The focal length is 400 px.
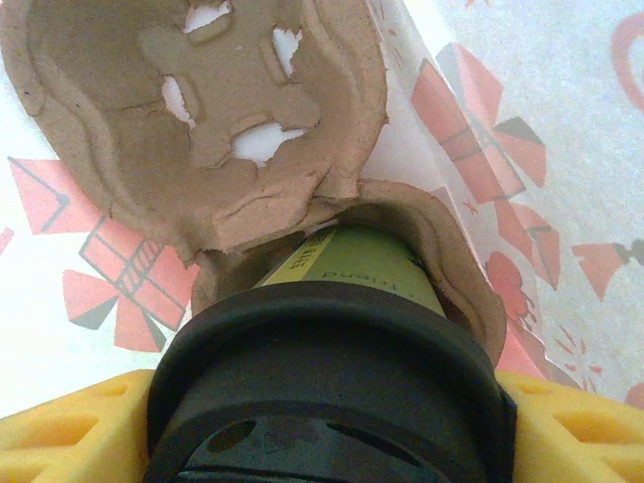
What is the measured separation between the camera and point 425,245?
5.80 inches

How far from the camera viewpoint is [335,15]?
12.9cm

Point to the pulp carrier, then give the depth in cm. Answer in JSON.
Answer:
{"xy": [201, 112], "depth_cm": 16.5}

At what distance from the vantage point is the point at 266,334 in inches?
3.00

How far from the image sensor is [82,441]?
6.5 cm

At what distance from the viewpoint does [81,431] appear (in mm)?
67

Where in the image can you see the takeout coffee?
(352, 269)

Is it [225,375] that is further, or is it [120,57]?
[120,57]

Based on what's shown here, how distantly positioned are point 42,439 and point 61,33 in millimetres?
130

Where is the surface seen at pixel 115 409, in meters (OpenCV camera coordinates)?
(-0.038, 0.031, 0.073)

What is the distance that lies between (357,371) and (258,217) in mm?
87

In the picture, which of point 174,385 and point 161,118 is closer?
point 174,385

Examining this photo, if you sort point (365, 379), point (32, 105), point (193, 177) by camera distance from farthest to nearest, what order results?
point (193, 177) > point (32, 105) > point (365, 379)

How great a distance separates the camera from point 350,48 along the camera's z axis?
136mm

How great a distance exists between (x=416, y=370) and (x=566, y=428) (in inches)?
1.02

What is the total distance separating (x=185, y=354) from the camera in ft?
0.254

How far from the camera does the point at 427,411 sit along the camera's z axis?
0.223 feet

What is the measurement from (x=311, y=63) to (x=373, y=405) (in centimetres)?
12.6

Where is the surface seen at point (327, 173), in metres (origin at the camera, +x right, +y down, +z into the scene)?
(0.004, -0.025, 0.142)
